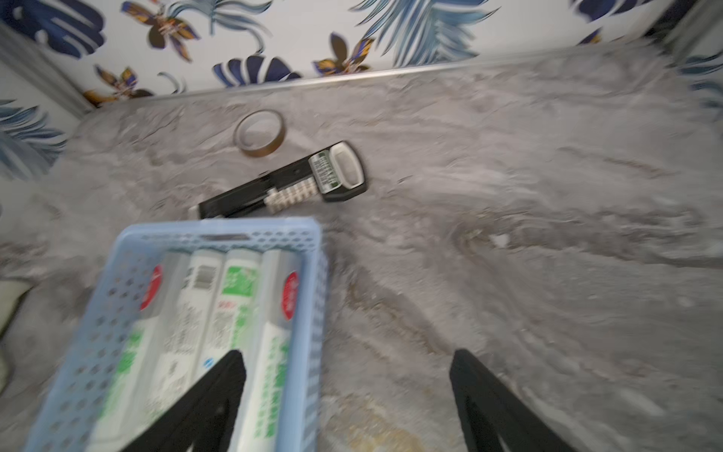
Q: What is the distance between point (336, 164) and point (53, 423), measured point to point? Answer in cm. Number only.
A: 41.7
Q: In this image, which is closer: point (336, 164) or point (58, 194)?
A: point (336, 164)
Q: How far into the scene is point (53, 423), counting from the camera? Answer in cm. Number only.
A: 25.5
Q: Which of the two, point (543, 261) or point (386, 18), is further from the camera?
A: point (386, 18)
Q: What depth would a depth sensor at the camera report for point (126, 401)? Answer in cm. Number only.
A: 27.4
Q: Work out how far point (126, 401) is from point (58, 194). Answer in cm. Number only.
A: 44.8
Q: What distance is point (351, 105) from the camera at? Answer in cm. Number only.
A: 47.8
